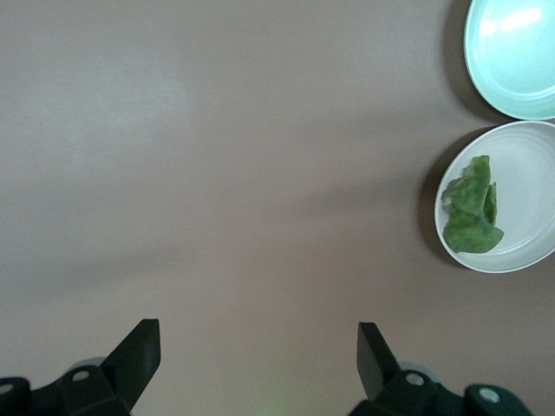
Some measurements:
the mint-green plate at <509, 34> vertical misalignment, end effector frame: 244 mm up
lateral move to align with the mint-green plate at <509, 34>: 270 mm to the right
